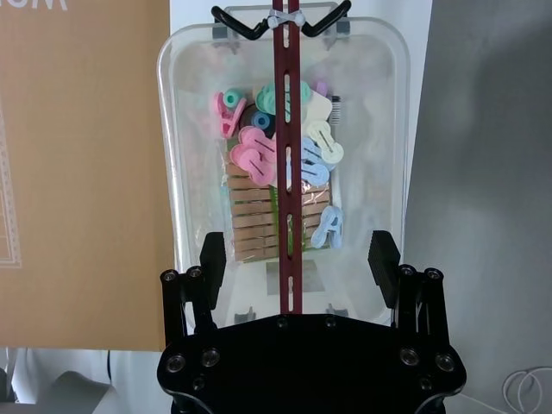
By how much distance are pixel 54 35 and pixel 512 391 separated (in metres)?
1.688

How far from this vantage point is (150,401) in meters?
0.690

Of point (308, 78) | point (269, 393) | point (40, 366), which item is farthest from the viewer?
point (40, 366)

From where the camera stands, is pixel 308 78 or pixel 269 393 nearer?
pixel 269 393

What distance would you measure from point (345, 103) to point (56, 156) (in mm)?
386

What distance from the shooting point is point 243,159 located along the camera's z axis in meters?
0.377

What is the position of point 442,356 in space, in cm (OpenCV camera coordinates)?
(5.5, 4.9, 11.0)

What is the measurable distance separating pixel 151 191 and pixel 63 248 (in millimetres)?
155

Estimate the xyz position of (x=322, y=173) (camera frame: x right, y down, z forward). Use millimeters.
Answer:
(56, -39, 395)

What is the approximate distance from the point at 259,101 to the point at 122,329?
0.400 m

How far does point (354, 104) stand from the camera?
16.16 inches

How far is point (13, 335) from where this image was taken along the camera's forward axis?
0.510m

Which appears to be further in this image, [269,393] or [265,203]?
[265,203]

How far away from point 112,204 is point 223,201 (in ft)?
0.566

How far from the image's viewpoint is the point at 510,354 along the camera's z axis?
1267 mm

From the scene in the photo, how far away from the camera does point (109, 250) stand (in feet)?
1.595

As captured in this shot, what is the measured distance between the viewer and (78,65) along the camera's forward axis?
0.430m

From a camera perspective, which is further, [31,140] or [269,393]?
[31,140]

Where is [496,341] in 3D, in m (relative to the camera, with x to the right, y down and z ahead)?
(0.840, 0.506, 1.266)

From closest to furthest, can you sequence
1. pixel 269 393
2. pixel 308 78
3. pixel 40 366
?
pixel 269 393, pixel 308 78, pixel 40 366

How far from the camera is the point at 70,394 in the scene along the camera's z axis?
520 millimetres

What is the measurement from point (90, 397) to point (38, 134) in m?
0.405

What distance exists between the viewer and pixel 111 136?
1.479ft
